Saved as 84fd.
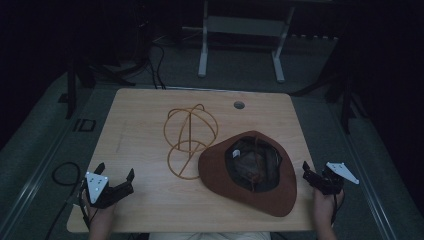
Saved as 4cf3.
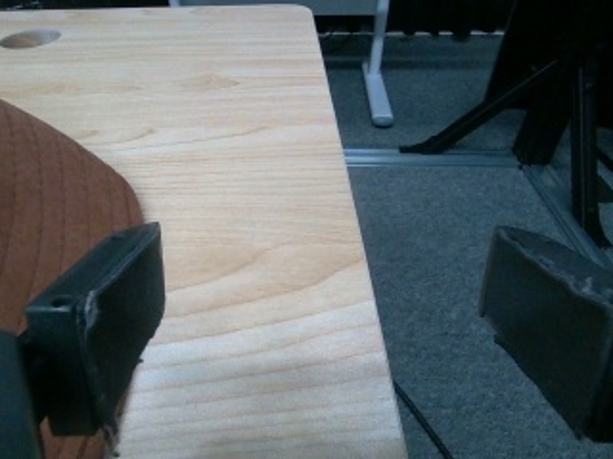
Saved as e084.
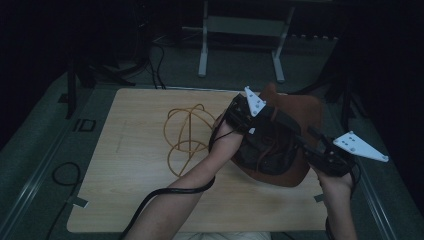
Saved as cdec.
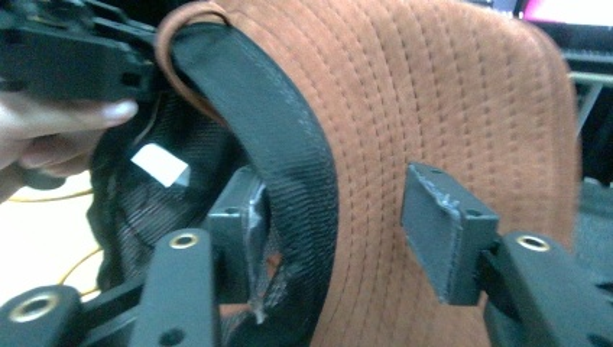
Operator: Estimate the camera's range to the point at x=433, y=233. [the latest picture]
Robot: 8.4cm.
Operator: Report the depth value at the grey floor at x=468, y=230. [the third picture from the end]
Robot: About 107.9cm from the camera.
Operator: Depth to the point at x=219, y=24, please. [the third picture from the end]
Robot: Around 38.0cm.
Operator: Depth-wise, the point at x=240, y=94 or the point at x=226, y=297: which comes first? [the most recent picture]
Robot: The closer one is the point at x=226, y=297.
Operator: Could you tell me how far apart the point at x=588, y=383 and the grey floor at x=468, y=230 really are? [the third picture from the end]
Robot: Around 107.4cm, point to point.
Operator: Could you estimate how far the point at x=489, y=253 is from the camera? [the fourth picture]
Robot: Estimated at 7.1cm.
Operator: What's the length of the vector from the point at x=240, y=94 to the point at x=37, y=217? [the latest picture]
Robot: Estimated: 56.3cm.
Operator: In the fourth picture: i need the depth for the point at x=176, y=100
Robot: Its depth is about 16.9cm.
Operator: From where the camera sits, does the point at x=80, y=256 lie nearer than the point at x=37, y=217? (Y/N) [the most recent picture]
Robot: Y
